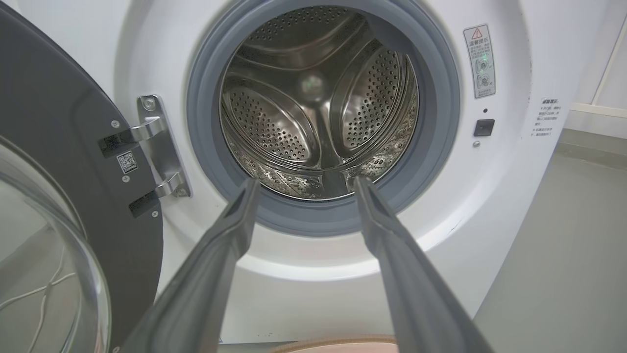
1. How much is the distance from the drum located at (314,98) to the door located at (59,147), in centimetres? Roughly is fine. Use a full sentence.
The segment joining the drum located at (314,98) and the door located at (59,147) has a length of 55 cm.
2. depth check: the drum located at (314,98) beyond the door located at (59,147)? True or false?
true
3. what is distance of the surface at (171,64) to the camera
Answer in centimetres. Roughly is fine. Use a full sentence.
The z-distance from the camera to the surface at (171,64) is 27 cm.
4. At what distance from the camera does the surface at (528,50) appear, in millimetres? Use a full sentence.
Measured from the camera, the surface at (528,50) is 250 mm away.
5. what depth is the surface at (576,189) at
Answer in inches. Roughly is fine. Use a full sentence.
The surface at (576,189) has a depth from the camera of 37 in.
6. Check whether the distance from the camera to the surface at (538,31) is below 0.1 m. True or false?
false
